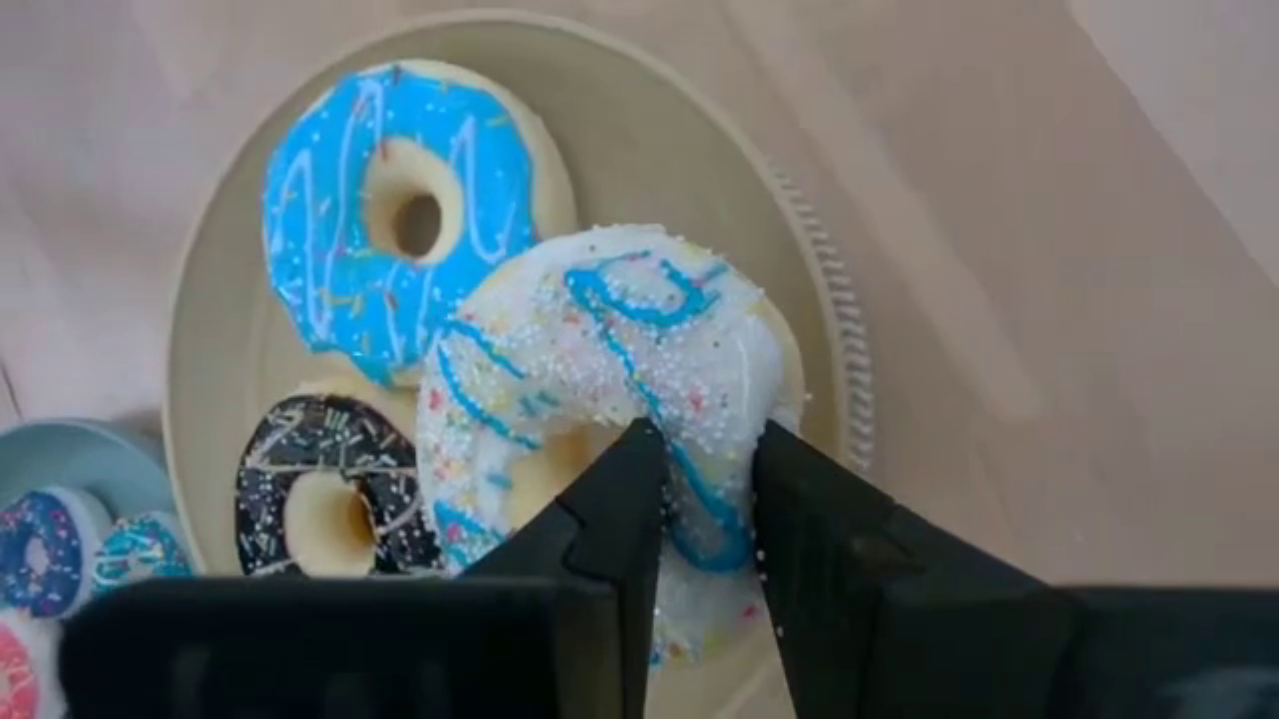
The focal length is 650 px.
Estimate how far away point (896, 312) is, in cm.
16.0
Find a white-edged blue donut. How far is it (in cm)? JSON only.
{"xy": [420, 140], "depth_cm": 15.7}
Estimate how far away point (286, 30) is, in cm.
22.0
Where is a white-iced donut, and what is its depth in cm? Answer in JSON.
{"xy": [614, 330], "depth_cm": 11.1}
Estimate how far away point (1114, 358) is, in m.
0.14
